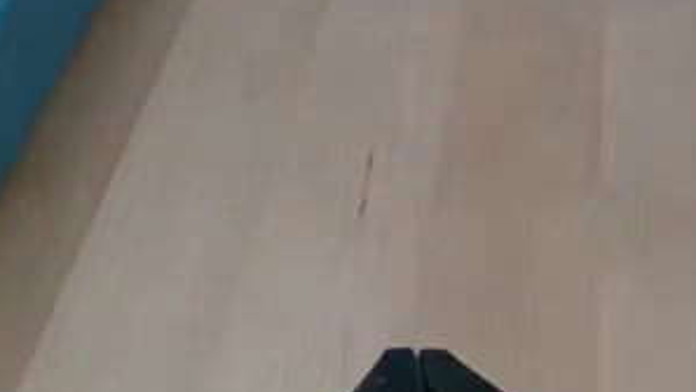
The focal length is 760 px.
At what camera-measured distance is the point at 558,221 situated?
213 millimetres

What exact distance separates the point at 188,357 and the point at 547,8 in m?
0.170

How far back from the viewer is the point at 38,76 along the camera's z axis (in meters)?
0.225

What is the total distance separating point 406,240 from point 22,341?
0.105 meters

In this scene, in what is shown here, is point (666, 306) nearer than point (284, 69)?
Yes

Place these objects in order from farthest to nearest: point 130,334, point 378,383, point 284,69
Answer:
point 284,69 > point 130,334 > point 378,383

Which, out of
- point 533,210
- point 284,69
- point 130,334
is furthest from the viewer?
point 284,69

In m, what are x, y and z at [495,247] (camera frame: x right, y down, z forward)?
(0.040, 0.014, 0.207)

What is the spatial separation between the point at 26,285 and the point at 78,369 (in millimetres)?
31

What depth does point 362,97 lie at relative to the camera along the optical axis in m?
0.242

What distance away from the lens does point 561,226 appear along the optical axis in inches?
8.34

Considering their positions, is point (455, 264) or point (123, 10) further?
point (123, 10)

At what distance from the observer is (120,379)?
18.4cm

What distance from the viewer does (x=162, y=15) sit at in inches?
10.48

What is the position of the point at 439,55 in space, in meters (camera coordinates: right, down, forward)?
(0.030, -0.046, 0.254)

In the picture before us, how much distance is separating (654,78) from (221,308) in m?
0.155

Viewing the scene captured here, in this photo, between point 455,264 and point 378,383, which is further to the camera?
point 455,264

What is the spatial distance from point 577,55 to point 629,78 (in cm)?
1.8

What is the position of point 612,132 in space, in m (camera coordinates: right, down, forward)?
(0.079, -0.019, 0.233)

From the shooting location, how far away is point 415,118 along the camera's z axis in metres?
0.236

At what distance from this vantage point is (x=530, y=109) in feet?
0.783

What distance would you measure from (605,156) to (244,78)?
4.48 inches

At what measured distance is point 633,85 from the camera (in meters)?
0.245
